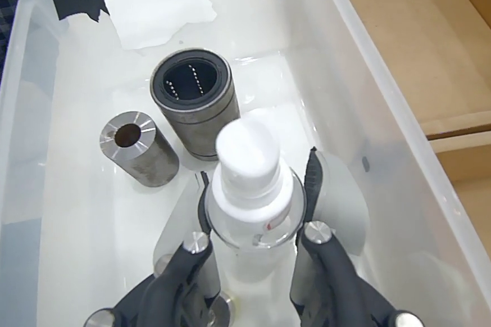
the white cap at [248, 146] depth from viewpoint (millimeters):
76
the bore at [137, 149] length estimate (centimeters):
5.8
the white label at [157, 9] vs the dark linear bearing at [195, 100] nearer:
dark linear bearing
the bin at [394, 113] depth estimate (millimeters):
119
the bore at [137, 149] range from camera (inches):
6.7
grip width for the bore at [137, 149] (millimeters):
35
